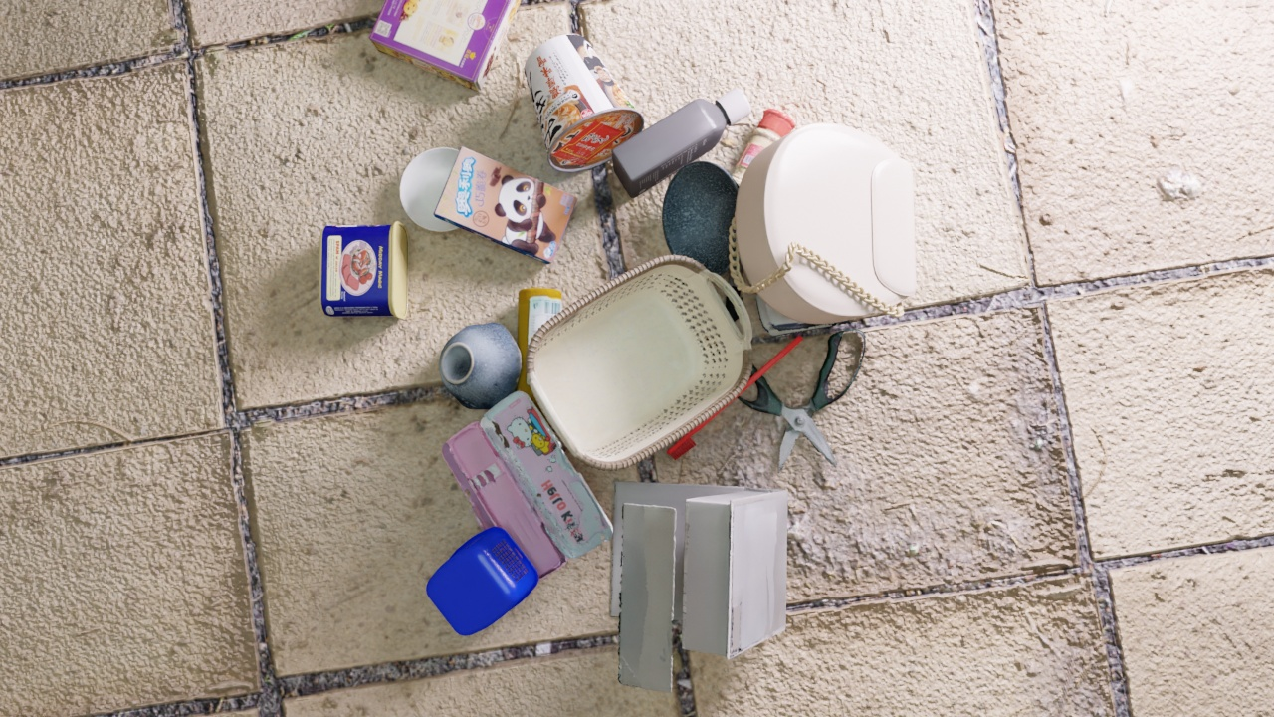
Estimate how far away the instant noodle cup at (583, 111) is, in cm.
108.5
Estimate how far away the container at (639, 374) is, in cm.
102.1
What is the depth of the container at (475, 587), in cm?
105.8
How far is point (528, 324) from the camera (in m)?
1.067
